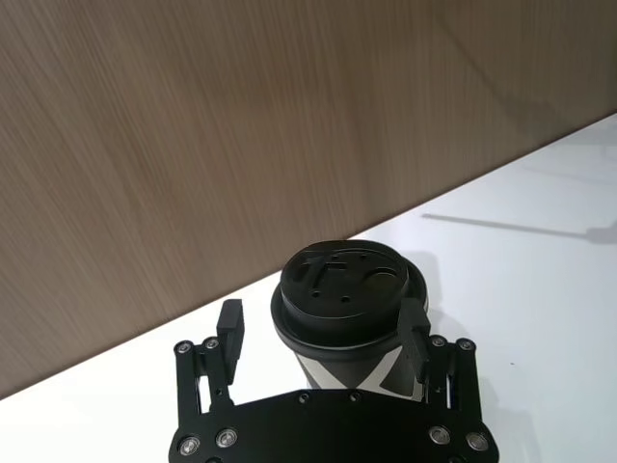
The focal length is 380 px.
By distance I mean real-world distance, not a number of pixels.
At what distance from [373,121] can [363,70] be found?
5.3cm

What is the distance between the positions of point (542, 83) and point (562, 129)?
9.9 cm

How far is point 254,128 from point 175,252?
0.141m

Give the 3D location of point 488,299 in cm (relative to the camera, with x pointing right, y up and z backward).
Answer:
(14.3, -5.2, -29.9)

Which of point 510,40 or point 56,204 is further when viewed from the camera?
point 510,40

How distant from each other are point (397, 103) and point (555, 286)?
238mm

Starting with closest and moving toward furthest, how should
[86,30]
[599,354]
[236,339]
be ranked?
[236,339]
[599,354]
[86,30]

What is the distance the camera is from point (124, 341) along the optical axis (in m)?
0.381

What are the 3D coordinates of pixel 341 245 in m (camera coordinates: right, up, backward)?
(0.019, -0.007, -0.217)

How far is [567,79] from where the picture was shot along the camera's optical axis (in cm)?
51.9

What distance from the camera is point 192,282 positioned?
388 millimetres

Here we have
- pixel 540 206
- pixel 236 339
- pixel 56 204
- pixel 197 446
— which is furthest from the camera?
pixel 540 206

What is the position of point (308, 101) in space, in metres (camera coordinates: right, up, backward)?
(0.000, 0.127, -0.367)

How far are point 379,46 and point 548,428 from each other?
345mm

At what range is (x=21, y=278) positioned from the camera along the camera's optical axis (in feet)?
1.039

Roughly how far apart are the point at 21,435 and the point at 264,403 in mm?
295

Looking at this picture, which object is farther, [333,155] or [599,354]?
[333,155]

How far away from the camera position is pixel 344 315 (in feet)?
0.585

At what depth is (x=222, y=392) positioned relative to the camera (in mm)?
138

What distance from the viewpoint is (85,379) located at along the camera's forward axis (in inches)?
13.38

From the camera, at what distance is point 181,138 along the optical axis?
0.329 m

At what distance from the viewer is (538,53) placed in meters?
0.476

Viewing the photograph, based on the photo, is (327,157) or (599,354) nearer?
(599,354)
